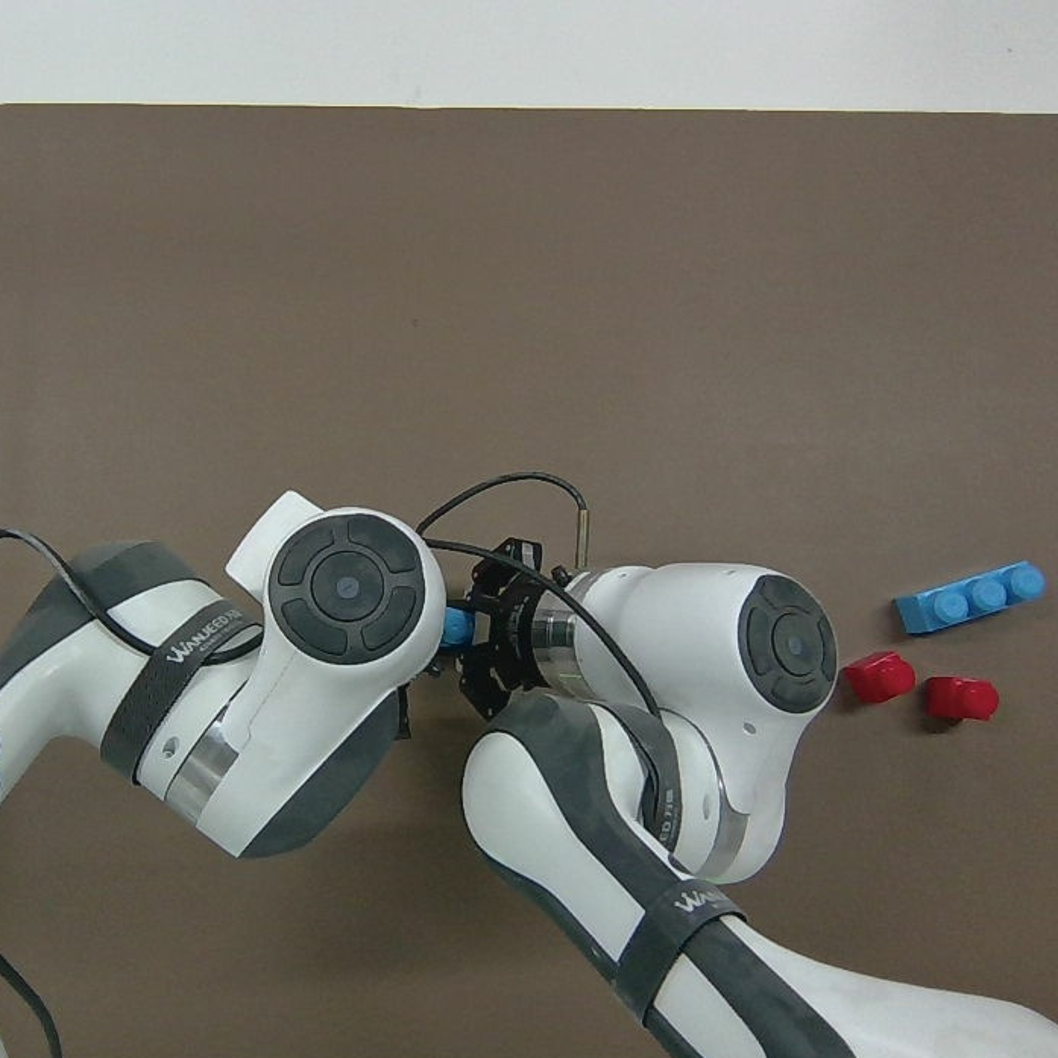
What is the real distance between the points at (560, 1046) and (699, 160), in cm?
73.9
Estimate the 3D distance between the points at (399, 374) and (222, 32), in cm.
34.4
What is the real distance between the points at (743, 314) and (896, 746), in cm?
37.6
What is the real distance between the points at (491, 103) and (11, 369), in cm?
46.8
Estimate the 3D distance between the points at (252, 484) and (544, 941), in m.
0.435
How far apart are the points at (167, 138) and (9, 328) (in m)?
0.211
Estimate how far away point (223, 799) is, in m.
0.476
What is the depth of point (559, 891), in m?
0.488
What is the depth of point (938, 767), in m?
0.840
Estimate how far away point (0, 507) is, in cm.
85.8
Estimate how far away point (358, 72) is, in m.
0.910
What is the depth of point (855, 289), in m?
0.881
